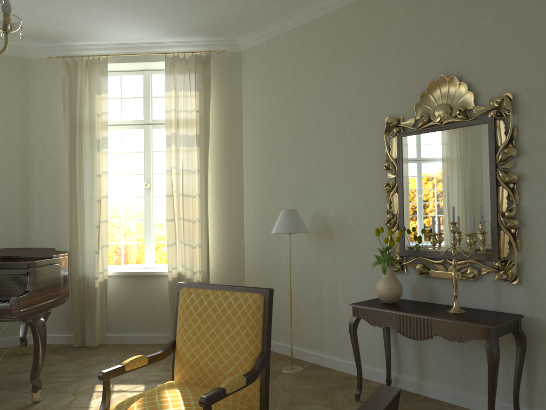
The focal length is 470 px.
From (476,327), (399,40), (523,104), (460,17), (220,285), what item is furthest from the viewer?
(399,40)

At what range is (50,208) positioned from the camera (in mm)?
5781

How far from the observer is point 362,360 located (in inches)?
171

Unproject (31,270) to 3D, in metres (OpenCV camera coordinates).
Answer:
(-1.92, 0.52, 3.76)

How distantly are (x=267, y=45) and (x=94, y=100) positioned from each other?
2159mm

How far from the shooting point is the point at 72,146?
560 cm

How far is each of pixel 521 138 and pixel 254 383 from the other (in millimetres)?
2483

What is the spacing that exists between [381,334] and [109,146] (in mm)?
4081

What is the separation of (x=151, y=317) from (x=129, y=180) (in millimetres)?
1744

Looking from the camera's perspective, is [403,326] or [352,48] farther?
[352,48]

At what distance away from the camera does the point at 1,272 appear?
377 cm

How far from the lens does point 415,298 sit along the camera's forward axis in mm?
3950

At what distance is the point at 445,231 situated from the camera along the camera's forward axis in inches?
146

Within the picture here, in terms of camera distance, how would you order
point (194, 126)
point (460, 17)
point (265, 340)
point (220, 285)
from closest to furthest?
1. point (265, 340)
2. point (220, 285)
3. point (460, 17)
4. point (194, 126)

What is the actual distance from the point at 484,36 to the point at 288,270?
2878mm

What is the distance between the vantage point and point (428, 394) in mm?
3832

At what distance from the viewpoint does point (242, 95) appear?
5.70 meters

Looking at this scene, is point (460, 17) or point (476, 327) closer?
point (476, 327)

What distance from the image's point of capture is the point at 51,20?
4.99 m

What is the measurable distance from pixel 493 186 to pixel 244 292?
6.68 feet

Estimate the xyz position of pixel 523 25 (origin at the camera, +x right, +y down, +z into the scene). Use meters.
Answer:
(1.77, -1.27, 3.34)

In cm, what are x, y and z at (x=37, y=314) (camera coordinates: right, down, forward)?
(-192, 89, 385)

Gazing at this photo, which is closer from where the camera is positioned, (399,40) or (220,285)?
(220,285)
